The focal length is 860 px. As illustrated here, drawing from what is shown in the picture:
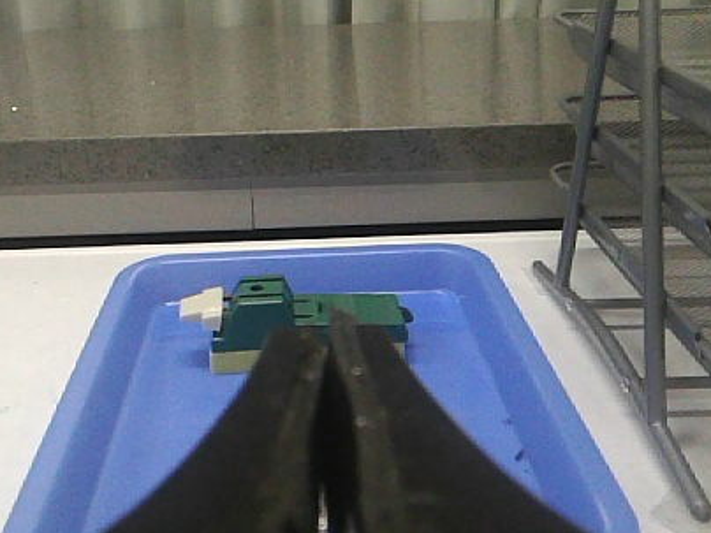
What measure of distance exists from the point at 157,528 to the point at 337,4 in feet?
3.955

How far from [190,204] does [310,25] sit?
56.8 cm

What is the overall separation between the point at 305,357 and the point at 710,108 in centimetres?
33.3

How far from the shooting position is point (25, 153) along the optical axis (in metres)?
0.689

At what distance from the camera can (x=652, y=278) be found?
0.447m

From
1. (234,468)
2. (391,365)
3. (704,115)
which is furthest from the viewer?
(704,115)

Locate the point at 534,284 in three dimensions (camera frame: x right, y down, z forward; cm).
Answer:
(13.2, 1.2, 64.9)

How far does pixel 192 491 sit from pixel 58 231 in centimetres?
69.4

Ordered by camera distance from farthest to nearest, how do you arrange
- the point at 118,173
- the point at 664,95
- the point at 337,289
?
the point at 118,173
the point at 337,289
the point at 664,95

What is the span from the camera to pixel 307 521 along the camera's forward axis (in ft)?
0.285

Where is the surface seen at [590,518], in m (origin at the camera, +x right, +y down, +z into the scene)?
(0.100, 0.107, 0.388)

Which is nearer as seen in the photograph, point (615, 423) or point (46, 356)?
point (615, 423)

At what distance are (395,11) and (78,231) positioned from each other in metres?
0.682

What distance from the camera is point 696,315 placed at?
56.7 centimetres

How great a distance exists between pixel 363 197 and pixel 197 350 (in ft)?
0.761

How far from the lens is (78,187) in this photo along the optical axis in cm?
70.8

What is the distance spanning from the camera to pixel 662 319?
450 mm

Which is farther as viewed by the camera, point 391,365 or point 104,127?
point 104,127

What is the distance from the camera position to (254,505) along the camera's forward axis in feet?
0.249

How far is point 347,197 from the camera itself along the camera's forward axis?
0.730 metres

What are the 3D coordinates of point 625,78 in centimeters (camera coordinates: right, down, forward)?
(15.5, -10.8, 49.6)

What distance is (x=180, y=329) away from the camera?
0.585 metres

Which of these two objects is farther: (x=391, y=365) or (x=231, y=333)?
(x=231, y=333)
